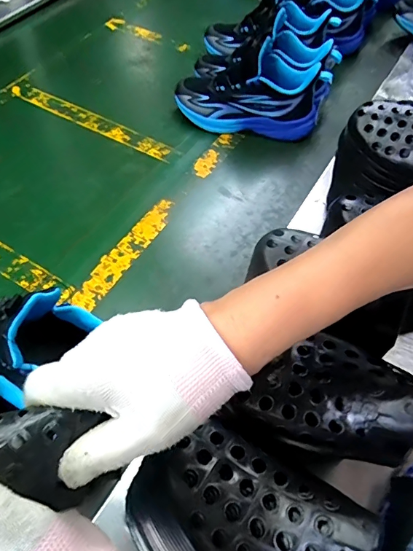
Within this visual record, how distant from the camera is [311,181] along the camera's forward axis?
2.227 feet

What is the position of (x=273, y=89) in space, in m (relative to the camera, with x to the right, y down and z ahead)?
(0.107, -0.297, 0.662)

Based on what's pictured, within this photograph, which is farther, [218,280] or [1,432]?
[218,280]

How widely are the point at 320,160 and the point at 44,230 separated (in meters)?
0.46

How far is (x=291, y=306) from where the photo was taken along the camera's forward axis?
224 millimetres

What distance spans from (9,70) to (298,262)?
40.16 inches

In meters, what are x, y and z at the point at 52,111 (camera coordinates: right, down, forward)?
(-0.284, -0.304, 0.766)

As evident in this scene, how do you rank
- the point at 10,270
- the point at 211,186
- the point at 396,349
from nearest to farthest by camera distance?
the point at 396,349 < the point at 10,270 < the point at 211,186

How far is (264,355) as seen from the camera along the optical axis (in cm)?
22.1

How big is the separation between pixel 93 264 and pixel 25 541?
41.5 centimetres

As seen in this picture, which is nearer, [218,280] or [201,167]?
[218,280]

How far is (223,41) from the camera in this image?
2.782ft

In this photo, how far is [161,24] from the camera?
3.436 ft

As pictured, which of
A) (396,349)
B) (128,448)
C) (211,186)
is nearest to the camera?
(128,448)

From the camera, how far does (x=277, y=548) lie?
0.809ft

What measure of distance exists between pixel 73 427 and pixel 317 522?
5.94 inches

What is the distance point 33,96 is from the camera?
0.80 meters

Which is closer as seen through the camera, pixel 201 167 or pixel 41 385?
pixel 41 385

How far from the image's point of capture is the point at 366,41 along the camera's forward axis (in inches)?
40.65

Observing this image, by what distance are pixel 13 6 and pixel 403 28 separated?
892 millimetres

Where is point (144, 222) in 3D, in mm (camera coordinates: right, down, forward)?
(-92, -79, 620)

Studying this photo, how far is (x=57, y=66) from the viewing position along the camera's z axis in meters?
1.05

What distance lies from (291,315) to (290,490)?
0.394 ft
